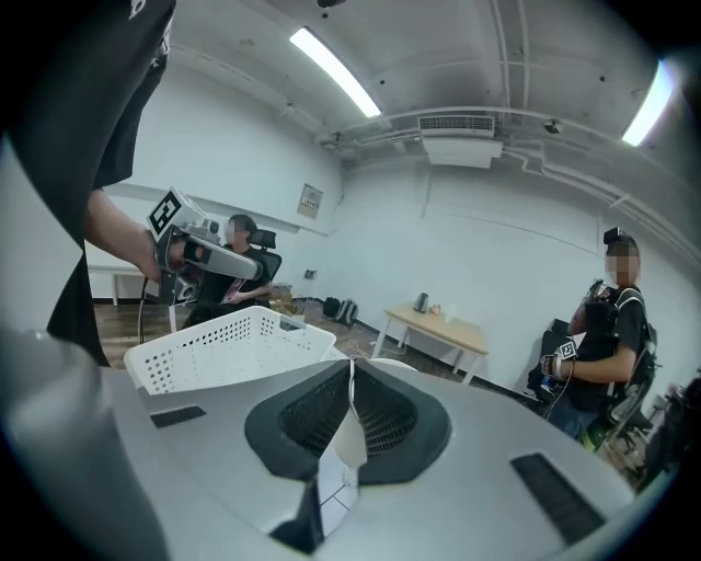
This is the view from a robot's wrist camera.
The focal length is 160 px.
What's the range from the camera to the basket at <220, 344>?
approximately 31.8 cm
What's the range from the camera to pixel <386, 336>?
approximately 259.6 cm
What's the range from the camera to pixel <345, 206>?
approximately 317.6 cm
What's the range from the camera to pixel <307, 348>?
approximately 41.6 cm
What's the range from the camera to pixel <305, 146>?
approximately 233.3 cm
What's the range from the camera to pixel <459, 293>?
approximately 200.7 cm
